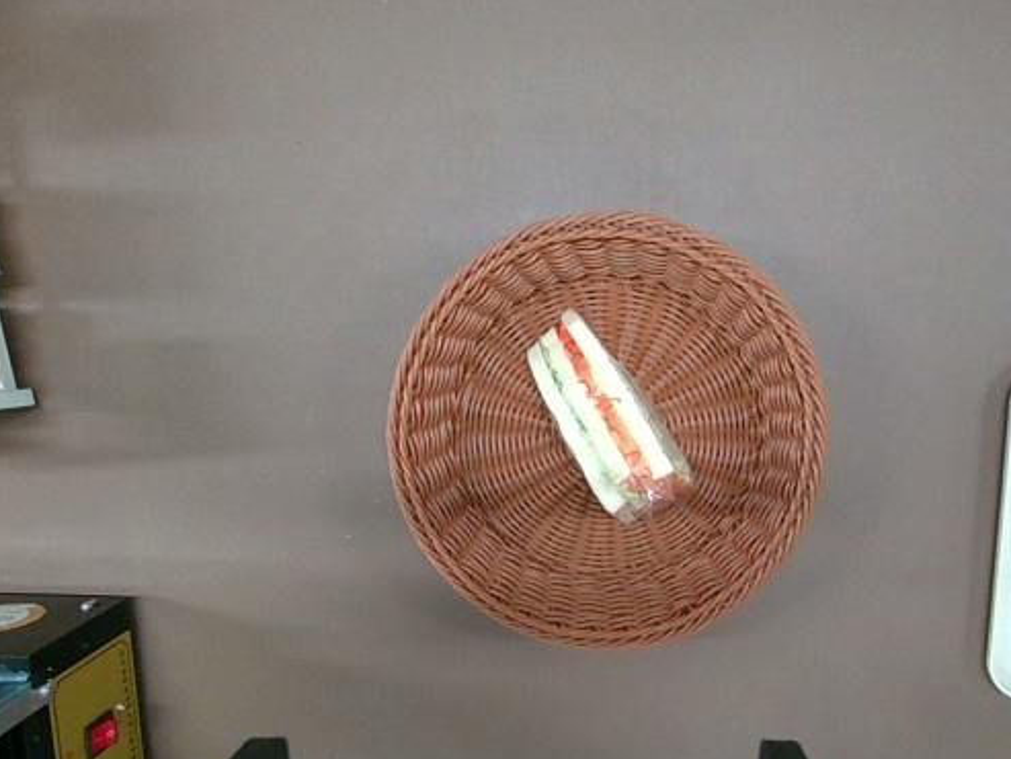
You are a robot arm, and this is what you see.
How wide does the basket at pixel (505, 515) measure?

11.5 in

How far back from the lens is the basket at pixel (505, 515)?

23.1 in

